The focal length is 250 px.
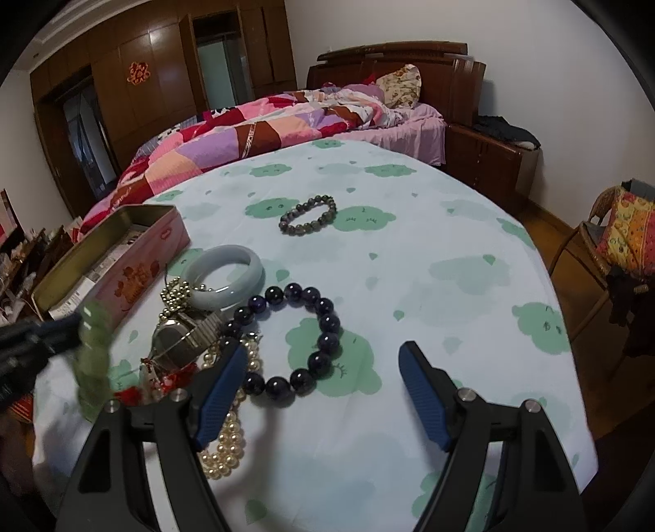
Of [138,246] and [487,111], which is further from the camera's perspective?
[487,111]

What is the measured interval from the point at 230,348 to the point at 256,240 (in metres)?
0.158

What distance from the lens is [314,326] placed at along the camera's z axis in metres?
0.164

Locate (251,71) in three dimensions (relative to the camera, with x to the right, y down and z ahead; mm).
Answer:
(-871, -2657, 2292)

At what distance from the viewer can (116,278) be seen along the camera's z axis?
175 mm

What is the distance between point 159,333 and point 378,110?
1.357 m

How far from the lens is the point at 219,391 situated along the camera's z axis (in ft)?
0.260

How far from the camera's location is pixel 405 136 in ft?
3.619

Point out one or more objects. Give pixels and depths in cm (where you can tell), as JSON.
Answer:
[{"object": "small grey bead bracelet", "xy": [307, 215]}, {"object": "pale jade bangle", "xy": [227, 276]}, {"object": "colourful cushion", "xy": [626, 233]}, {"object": "red tassel", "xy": [168, 382], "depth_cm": 12.8}, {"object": "patchwork quilt", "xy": [266, 127], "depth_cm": 92.1}, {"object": "cloud-print cloth", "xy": [430, 245], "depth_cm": 19.8}]

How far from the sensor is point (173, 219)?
0.234 m

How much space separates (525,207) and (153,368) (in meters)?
1.890

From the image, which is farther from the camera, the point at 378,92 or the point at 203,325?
the point at 378,92

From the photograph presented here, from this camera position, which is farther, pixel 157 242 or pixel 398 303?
pixel 157 242

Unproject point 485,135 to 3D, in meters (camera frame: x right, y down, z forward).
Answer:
(0.944, -0.823, 1.023)

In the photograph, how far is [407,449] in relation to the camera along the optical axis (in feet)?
0.317

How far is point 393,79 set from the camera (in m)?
1.261

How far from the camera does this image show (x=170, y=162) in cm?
76.8

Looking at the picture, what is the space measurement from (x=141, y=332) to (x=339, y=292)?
0.562 ft
